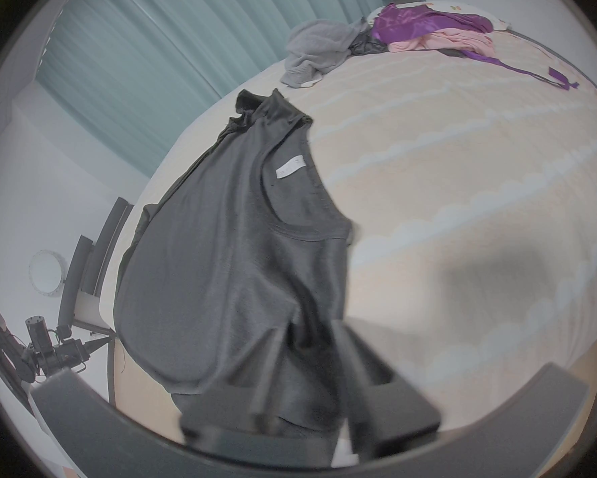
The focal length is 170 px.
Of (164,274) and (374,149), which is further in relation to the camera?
(164,274)

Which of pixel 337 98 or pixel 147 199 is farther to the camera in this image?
pixel 147 199

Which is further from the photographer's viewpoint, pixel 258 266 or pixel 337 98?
pixel 337 98

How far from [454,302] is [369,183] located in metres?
0.100

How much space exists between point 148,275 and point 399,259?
0.413 m

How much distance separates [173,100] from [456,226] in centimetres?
211.3

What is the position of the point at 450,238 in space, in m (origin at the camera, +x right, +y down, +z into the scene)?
(0.090, 0.000, 0.082)

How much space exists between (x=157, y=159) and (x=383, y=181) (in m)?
2.637

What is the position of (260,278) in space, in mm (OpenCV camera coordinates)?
(-33, 34, 148)

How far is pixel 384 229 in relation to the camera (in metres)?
0.106

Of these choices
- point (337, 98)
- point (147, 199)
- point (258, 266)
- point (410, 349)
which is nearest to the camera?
point (410, 349)

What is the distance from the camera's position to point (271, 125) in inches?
9.66

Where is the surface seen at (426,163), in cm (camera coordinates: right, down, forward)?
(9.9, -5.7, 10.7)

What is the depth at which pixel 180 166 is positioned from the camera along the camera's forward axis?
0.463m

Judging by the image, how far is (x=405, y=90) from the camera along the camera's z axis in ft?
0.500

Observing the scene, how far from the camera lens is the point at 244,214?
162 millimetres

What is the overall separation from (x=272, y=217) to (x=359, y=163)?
8.9 centimetres

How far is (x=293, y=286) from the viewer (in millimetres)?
137

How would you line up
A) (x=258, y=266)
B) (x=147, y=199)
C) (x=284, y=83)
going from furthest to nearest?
1. (x=147, y=199)
2. (x=284, y=83)
3. (x=258, y=266)

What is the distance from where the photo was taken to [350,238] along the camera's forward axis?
114mm

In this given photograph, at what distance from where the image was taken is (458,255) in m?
0.076

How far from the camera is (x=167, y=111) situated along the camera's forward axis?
4.021 ft
